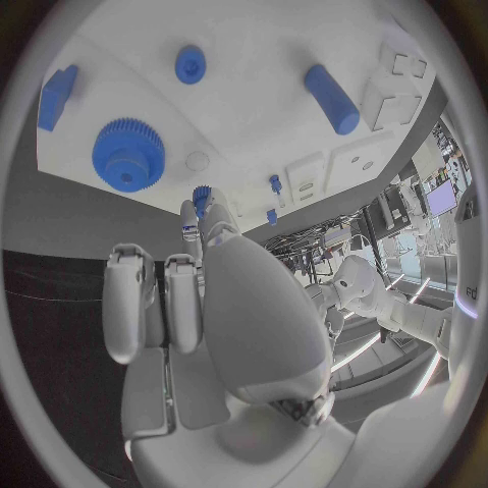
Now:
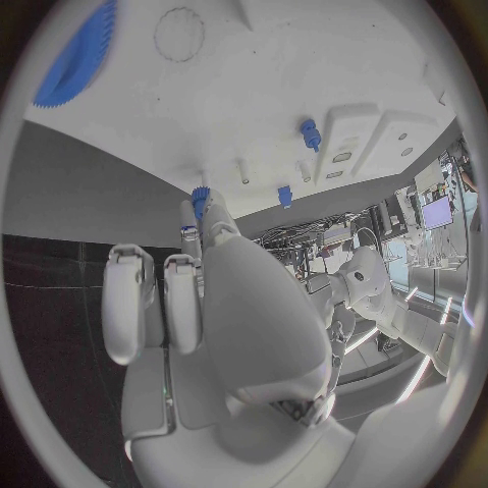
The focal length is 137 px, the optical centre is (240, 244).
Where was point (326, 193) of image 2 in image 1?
[309, 206]
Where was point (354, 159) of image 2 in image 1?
[318, 184]
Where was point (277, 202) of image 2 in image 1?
[266, 220]
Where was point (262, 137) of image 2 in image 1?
[245, 189]
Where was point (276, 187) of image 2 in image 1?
[264, 211]
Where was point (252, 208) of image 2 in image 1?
[249, 226]
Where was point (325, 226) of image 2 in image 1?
[322, 230]
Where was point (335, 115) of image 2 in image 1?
[289, 170]
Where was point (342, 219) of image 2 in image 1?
[337, 222]
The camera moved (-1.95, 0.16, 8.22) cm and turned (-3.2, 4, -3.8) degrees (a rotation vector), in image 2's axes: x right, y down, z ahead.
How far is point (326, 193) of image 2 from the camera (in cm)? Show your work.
Match in image 1: (309, 206)
Lens distortion: too large to triangulate
Depth ≈ 24.5 cm
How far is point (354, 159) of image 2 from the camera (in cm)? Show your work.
Match in image 1: (318, 184)
Lens distortion: too large to triangulate
Depth ≈ 12.2 cm
